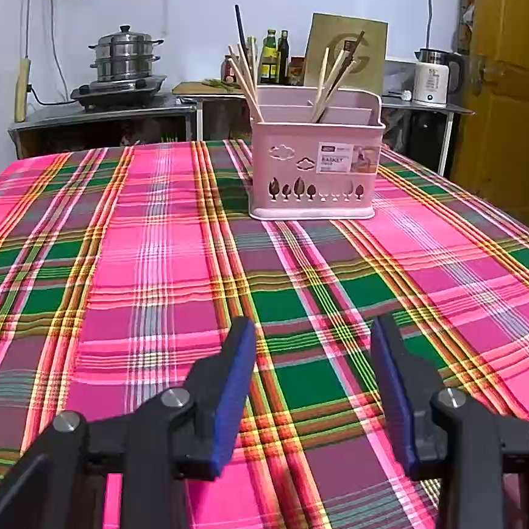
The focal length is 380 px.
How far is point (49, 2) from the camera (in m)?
1.077
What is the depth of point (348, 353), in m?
0.243
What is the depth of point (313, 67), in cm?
126.9
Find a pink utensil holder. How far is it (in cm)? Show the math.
Position in the image: (311, 172)
Endpoints: (252, 151), (379, 155)
Size in pixels = sqrt((379 - 252)^2 + (155 - 151)^2) = 127 px
Real size: about 13.8 cm
Depth = focal length * real size / size in pixels = 380 * 13.8 / 127 = 41.3 cm
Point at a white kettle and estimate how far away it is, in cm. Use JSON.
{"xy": [433, 89], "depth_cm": 136.4}
